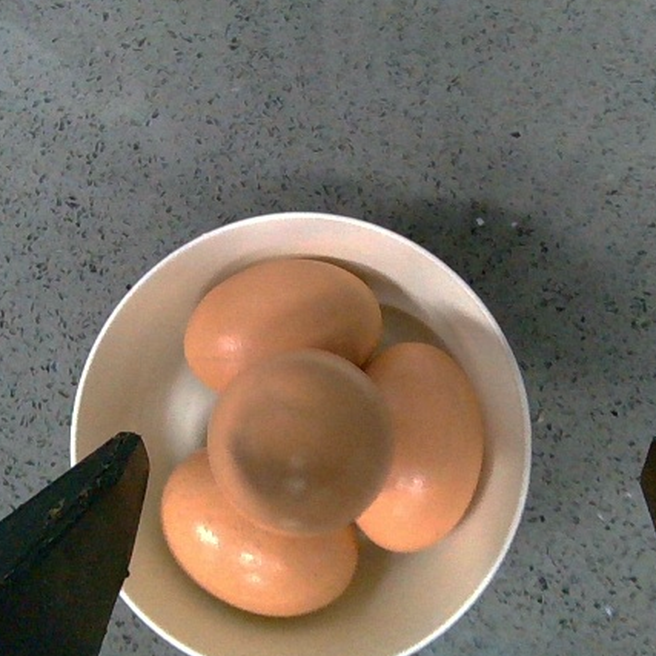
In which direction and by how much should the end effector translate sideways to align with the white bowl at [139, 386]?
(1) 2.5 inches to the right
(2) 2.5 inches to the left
(2)
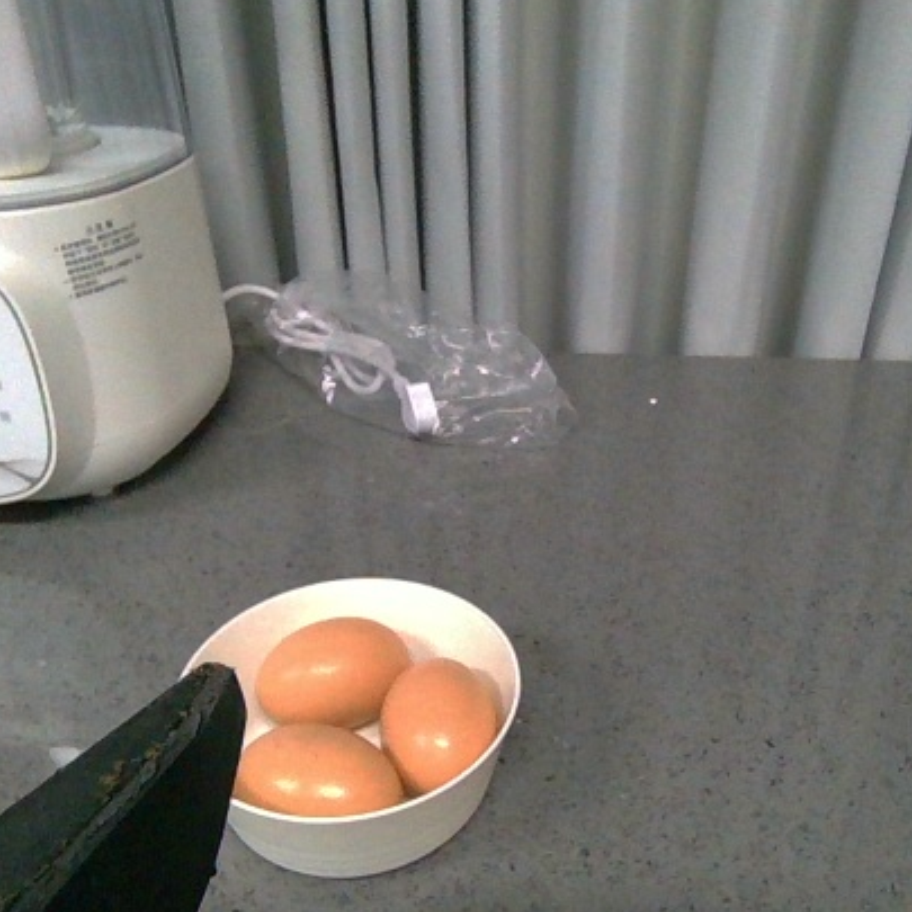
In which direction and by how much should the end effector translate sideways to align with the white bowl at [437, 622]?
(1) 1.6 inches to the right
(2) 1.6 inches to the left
(2)
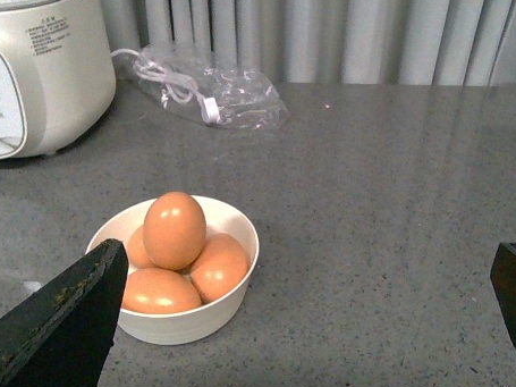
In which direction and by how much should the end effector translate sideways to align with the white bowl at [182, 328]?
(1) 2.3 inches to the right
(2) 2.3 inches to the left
(2)
